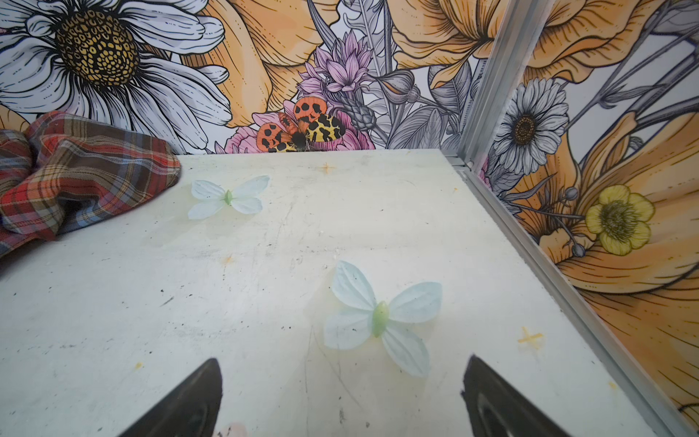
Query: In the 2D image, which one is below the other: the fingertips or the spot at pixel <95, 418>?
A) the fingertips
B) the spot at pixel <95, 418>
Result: B)
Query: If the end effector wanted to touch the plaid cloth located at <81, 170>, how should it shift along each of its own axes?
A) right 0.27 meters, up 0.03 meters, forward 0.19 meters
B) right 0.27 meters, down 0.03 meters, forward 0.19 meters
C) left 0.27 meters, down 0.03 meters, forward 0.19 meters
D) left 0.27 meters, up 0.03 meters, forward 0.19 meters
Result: D)
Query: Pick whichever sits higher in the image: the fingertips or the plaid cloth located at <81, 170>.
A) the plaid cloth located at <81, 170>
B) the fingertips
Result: A)
